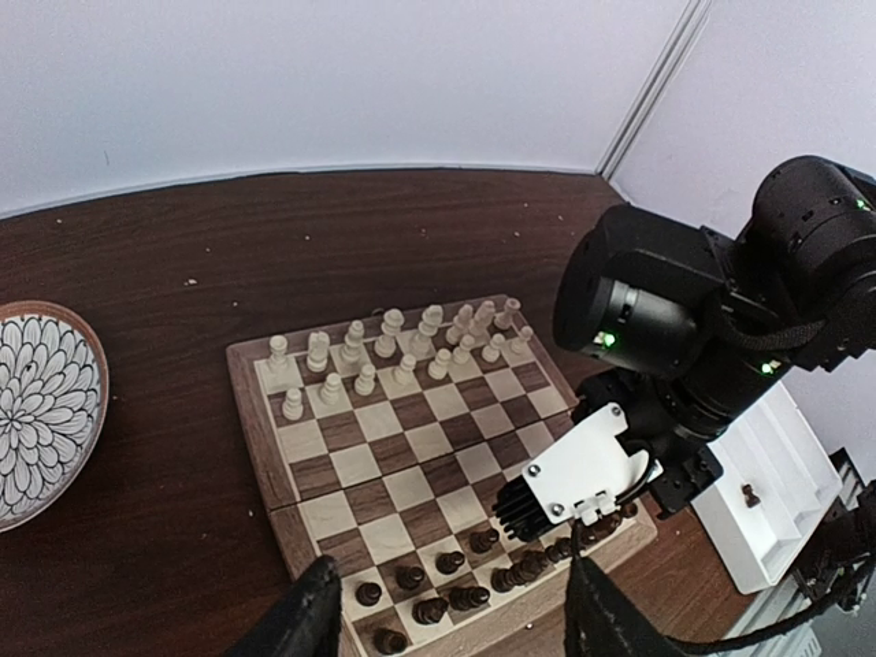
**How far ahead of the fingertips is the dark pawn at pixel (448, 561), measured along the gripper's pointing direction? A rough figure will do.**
5 inches

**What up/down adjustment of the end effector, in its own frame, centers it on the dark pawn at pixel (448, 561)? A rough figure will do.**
down 7 inches

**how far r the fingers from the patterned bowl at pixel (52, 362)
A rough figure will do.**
15 inches

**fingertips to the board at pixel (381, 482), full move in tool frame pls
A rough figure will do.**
left 2 inches, down 5 inches, forward 7 inches

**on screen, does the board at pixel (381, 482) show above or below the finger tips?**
above

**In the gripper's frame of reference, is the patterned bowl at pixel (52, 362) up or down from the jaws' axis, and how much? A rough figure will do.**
down 2 inches

